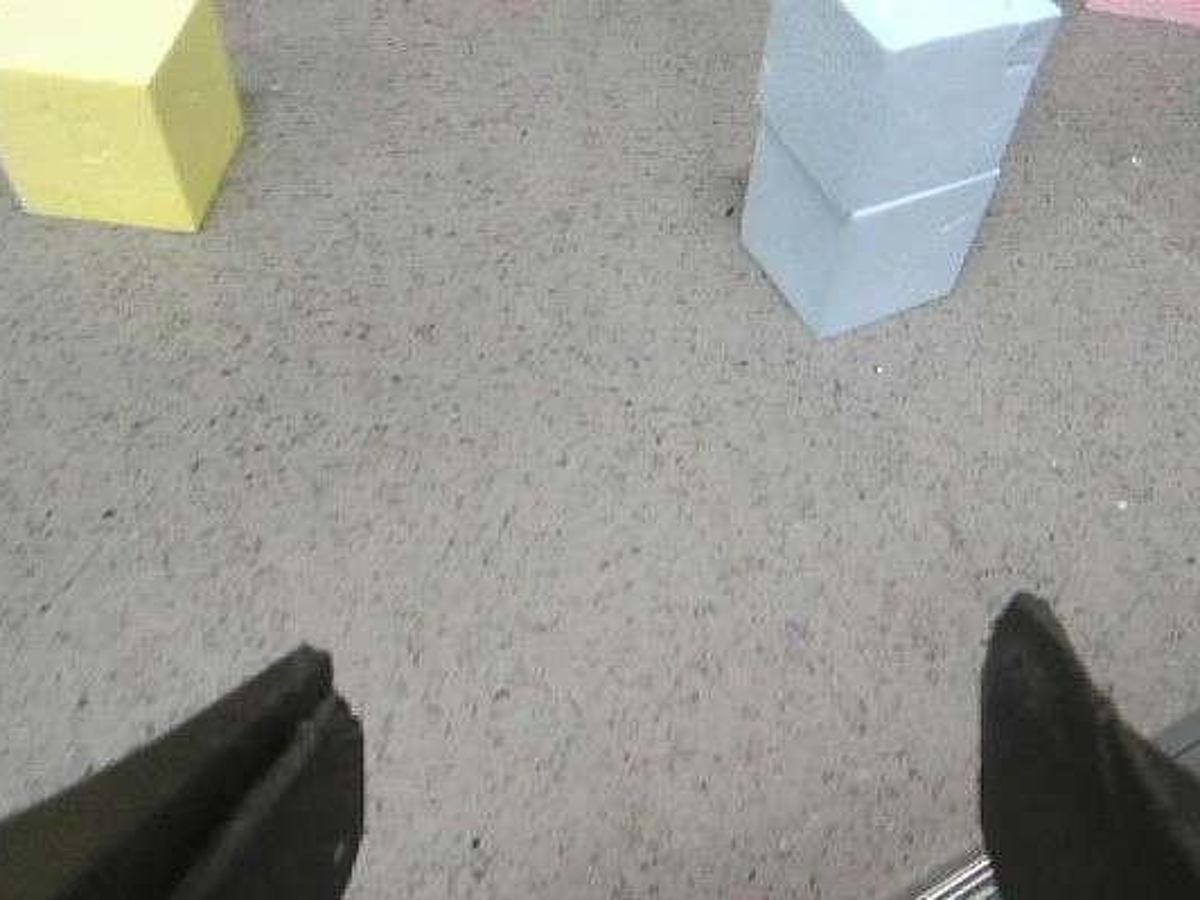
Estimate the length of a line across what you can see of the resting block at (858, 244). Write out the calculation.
Real size ≈ 8.1 cm
Opposite edges: (743, 220), (962, 266)
Apparent size = √((962 − 743)² + (266 − 220)²) = 224 px
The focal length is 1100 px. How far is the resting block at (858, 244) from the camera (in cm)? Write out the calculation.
Depth = focal length × real size ÷ apparent size = 1100 × 8.1 ÷ 224 = 39.8 cm
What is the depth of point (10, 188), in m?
0.399
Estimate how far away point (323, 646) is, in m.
0.312
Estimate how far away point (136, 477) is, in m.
0.337
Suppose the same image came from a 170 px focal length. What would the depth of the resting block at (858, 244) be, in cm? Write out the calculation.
Depth = focal length × real size ÷ apparent size = 170 × 8.1 ÷ 224 = 6.1 cm
